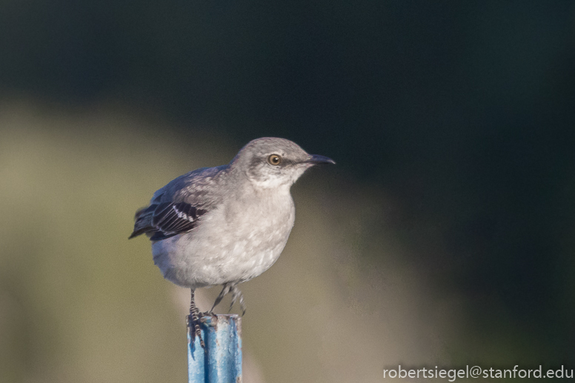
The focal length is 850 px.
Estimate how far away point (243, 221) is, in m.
0.420
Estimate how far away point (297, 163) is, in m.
0.423
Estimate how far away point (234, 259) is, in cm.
41.4
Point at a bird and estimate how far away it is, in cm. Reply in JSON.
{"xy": [225, 220], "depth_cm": 42.5}
